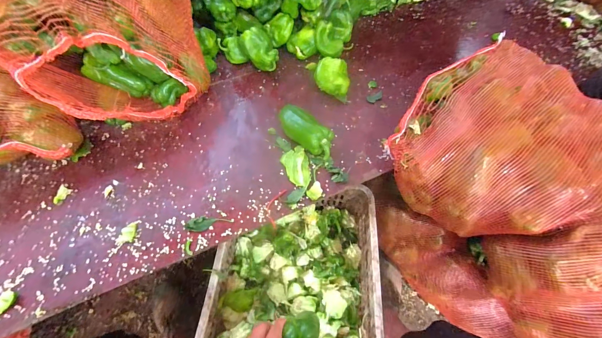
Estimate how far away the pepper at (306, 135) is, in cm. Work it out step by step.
Opposite edges: (279, 111), (330, 147)
Actual span: about 15.1 cm
Apparent span = sqrt((330 - 279)^2 + (147 - 111)^2) = 62 px
Focal length: about 280 px
Depth = focal length * actual span / apparent span = 280 * 15.1 / 62 = 68.2 cm
